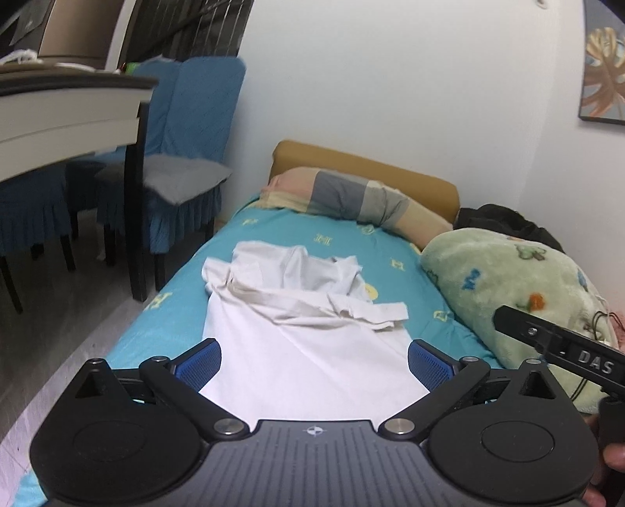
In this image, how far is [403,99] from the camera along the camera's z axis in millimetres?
1086

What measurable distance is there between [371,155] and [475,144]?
1.671 feet

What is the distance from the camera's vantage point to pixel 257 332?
35.8 centimetres

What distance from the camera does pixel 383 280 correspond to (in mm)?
620

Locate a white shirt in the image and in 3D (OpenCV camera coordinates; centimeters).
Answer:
(297, 335), at (-2.3, 8.3, 36.8)

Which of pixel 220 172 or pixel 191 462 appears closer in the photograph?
pixel 191 462

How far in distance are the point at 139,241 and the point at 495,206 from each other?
139.0 centimetres

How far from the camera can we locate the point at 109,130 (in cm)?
51.8

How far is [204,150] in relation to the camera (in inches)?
42.54

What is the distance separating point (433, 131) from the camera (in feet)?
3.700

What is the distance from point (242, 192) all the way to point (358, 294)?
3.474ft

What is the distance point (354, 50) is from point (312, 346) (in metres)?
1.274

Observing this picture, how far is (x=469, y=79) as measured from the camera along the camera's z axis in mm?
982

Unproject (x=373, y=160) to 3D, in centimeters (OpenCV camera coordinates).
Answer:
(25.8, -50.2, 122.4)

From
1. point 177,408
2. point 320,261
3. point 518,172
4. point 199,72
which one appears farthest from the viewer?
point 518,172

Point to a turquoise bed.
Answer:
(274,239)

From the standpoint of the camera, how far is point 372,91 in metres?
1.091

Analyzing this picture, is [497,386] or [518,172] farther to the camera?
[518,172]

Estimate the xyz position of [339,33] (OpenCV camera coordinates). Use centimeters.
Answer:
(10.6, -107.5, 97.9)
